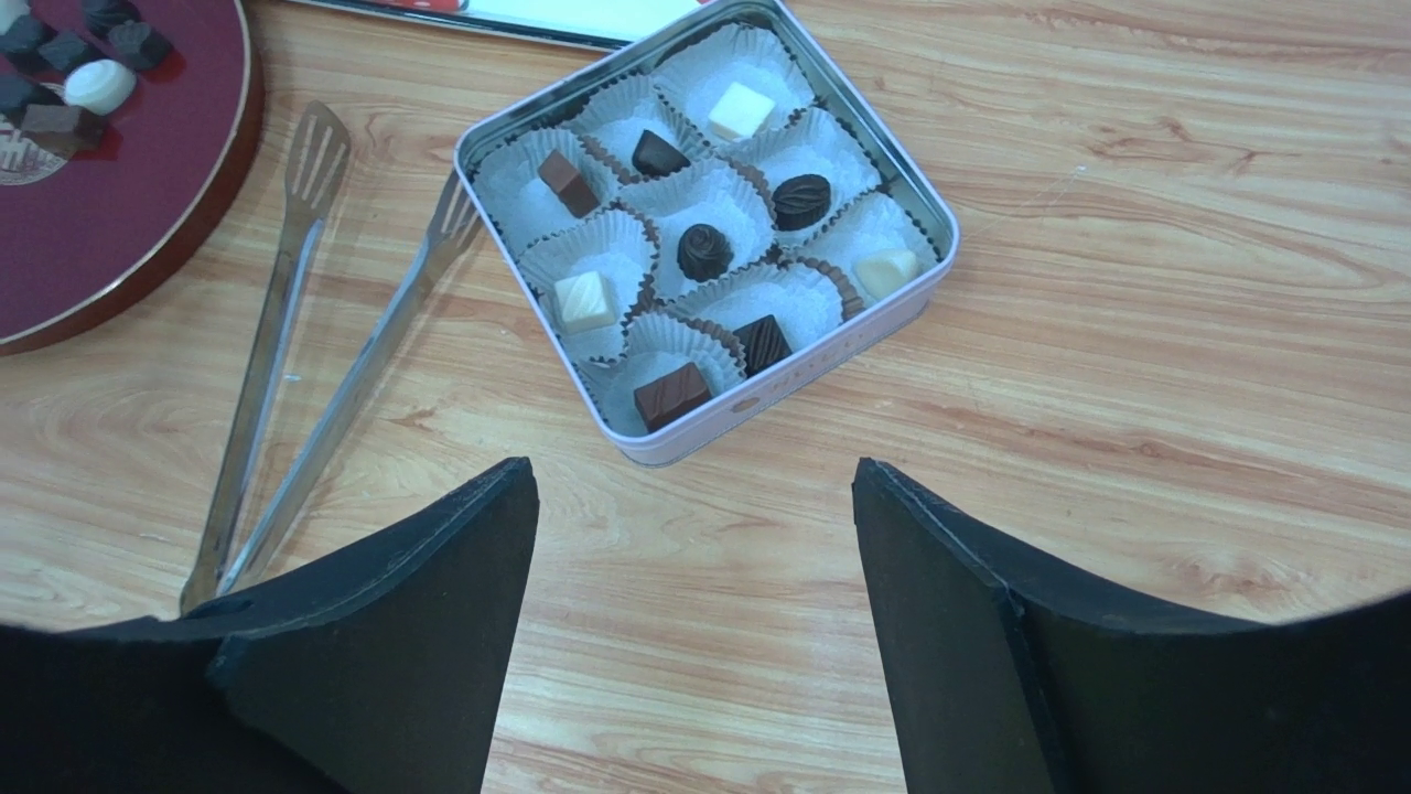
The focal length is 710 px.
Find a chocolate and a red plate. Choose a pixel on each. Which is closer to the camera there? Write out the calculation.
Chocolate: at (674, 395), depth ≈ 33.6 cm
Red plate: at (110, 213), depth ≈ 40.7 cm
Comparison: 33.6 < 40.7
Closer to the camera: chocolate
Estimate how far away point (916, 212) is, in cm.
34.6
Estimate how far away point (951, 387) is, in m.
0.353
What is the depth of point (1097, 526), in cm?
33.1
